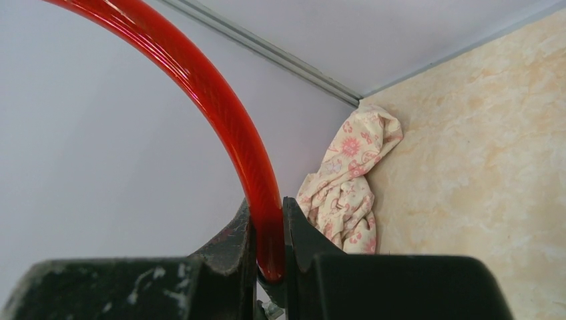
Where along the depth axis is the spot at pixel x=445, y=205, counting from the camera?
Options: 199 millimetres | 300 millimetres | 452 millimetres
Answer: 452 millimetres
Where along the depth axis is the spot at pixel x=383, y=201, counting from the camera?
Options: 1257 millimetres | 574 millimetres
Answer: 574 millimetres
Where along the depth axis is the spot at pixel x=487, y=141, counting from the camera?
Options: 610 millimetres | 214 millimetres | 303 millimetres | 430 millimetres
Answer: 430 millimetres
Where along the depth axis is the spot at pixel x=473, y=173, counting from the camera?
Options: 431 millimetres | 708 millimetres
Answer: 431 millimetres
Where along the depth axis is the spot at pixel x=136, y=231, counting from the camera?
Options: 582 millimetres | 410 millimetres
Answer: 582 millimetres
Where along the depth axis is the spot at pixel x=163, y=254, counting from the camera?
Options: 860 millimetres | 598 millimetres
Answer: 598 millimetres
